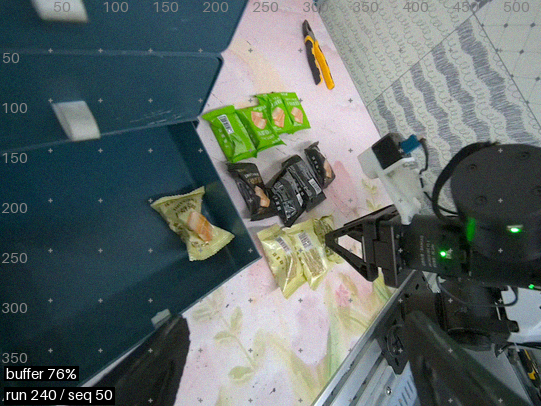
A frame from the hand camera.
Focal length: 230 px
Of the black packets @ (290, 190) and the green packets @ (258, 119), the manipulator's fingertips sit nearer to the black packets.
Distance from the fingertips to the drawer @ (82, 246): 21.7 centimetres.
